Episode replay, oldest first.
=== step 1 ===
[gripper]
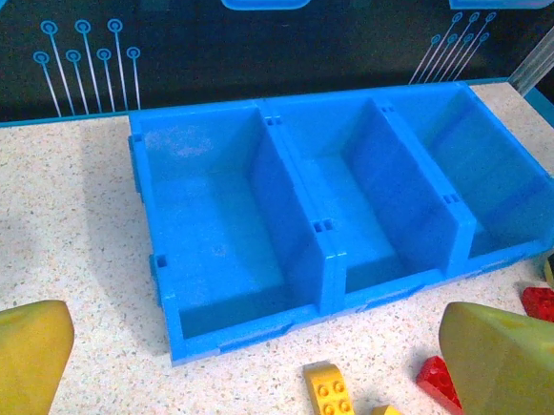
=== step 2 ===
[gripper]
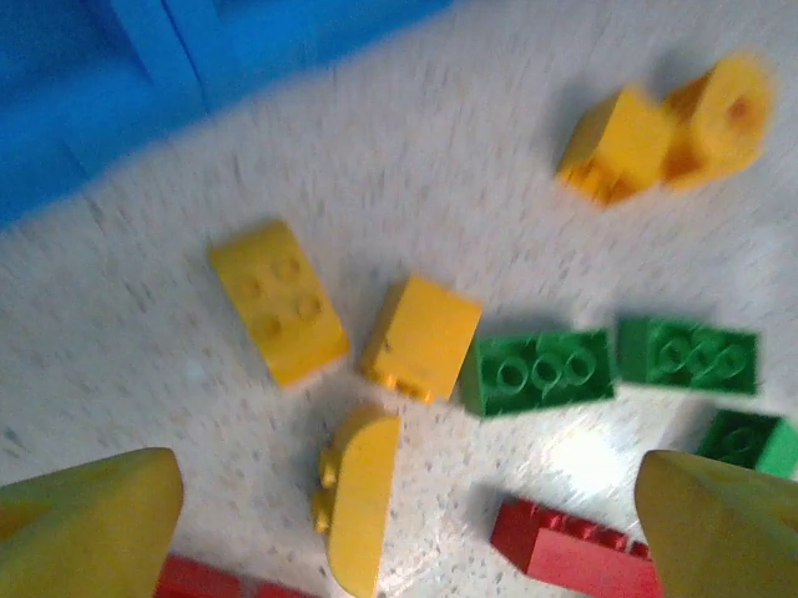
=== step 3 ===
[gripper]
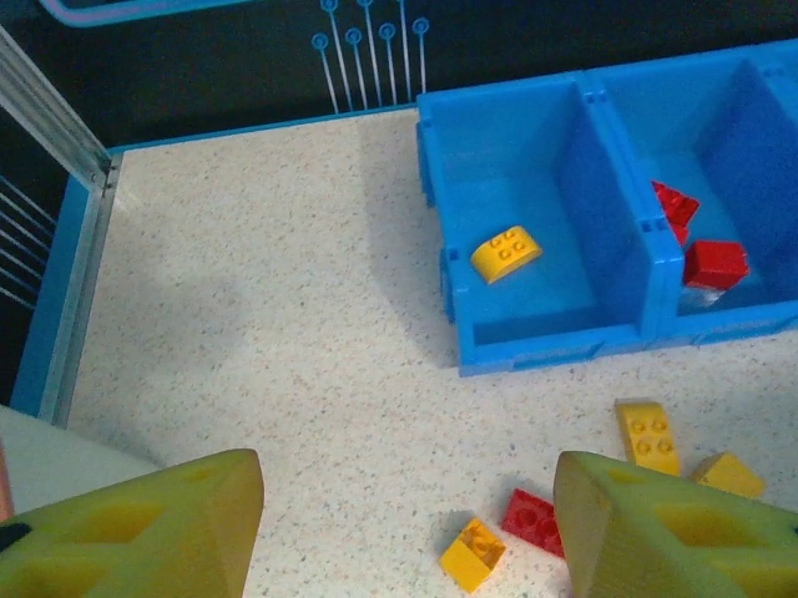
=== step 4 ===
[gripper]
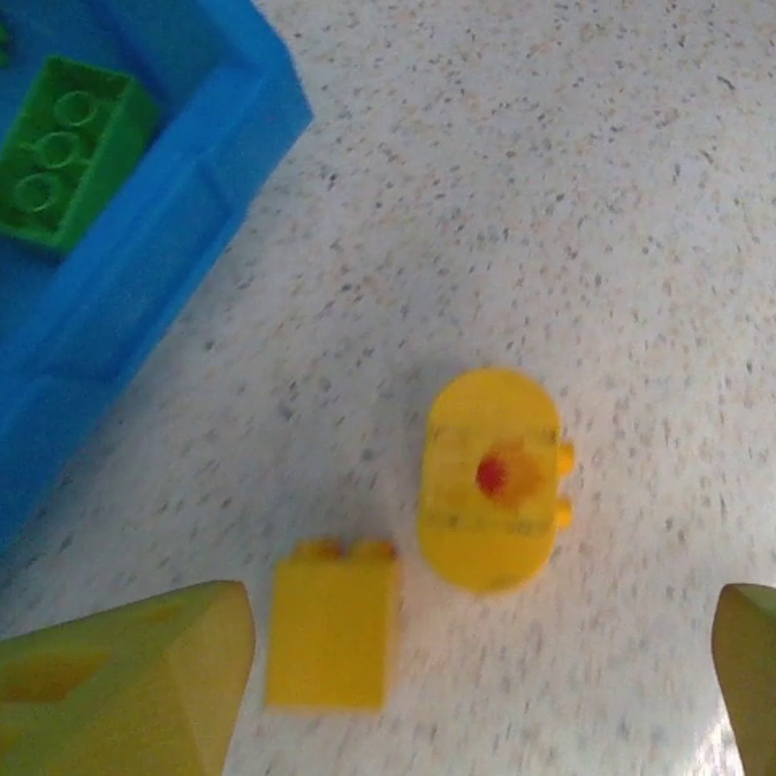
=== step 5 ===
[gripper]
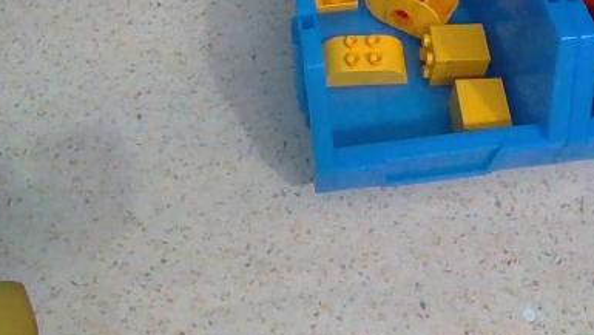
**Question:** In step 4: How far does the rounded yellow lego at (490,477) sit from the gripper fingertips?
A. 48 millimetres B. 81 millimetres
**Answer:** B

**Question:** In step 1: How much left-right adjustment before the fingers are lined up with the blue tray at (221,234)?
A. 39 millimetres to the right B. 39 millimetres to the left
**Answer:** B

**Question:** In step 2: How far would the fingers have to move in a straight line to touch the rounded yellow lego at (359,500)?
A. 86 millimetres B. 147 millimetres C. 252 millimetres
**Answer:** A

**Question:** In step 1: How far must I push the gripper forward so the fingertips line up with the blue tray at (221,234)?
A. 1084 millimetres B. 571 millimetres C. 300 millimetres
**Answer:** C

